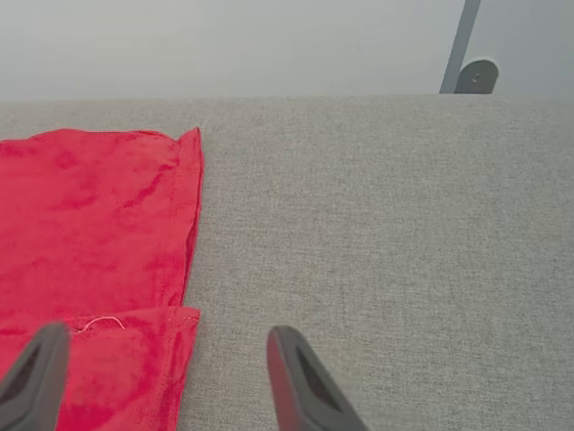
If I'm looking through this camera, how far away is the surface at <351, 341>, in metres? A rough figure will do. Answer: About 0.26 metres.
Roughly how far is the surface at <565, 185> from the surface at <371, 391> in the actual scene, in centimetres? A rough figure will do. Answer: About 20 centimetres.
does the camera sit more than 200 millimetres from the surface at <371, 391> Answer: Yes.
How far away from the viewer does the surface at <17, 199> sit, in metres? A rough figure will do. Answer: About 0.32 metres.
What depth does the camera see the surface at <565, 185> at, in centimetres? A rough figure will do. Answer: About 36 centimetres.
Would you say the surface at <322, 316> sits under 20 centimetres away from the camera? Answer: No.
